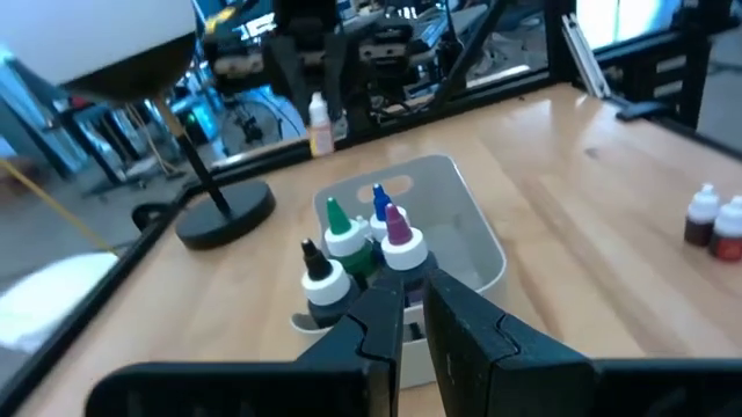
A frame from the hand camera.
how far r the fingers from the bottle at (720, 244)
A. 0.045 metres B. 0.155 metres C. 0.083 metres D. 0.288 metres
D. 0.288 metres
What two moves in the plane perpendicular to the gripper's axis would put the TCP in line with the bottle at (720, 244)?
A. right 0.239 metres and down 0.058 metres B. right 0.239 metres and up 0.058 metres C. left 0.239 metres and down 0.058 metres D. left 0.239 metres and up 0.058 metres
A. right 0.239 metres and down 0.058 metres
